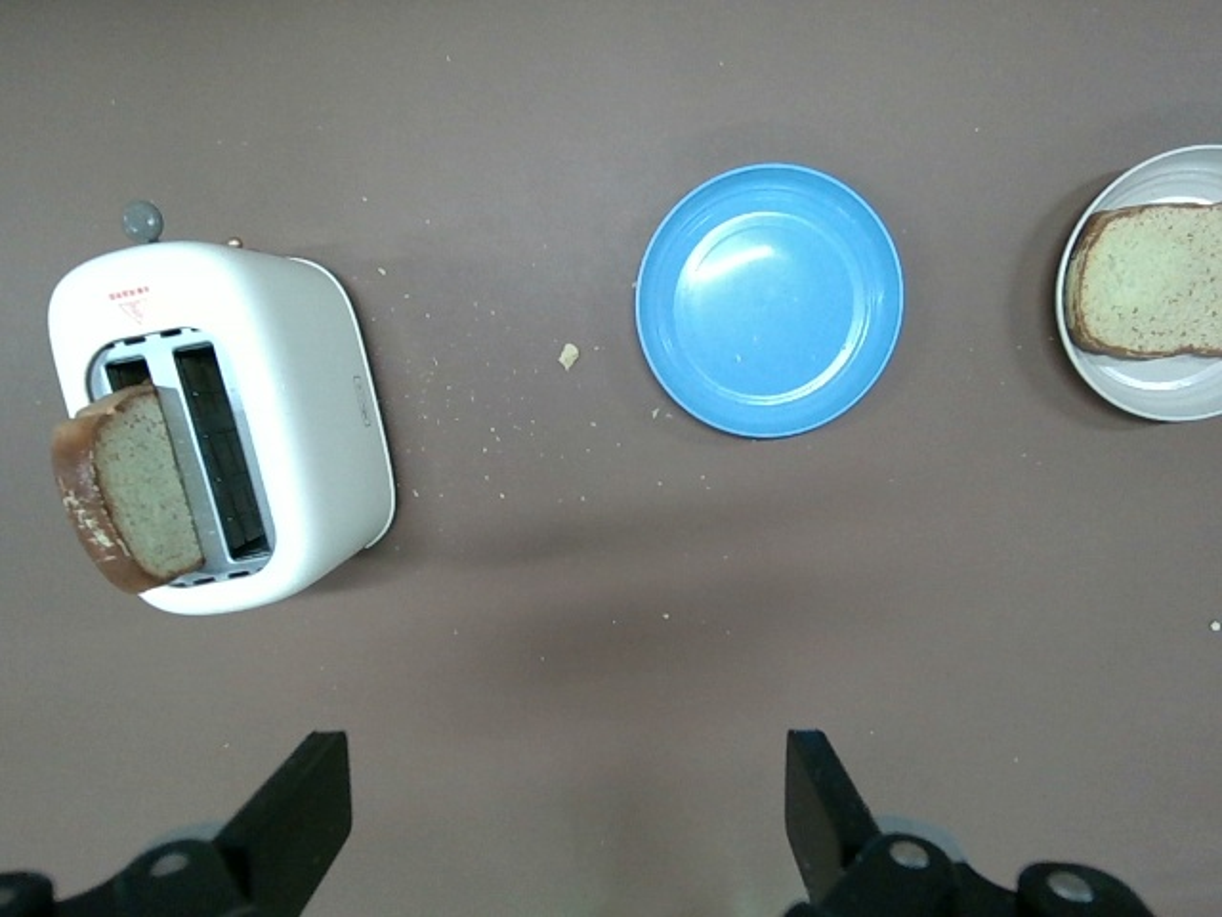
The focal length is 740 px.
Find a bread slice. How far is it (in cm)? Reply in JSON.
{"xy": [111, 453], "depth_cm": 38.1}
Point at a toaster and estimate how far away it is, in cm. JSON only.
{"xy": [243, 335], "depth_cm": 42.3}
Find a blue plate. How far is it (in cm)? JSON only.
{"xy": [770, 285], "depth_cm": 56.2}
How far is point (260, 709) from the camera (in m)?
0.637
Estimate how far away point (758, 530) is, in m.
0.602
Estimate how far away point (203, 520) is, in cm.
44.4
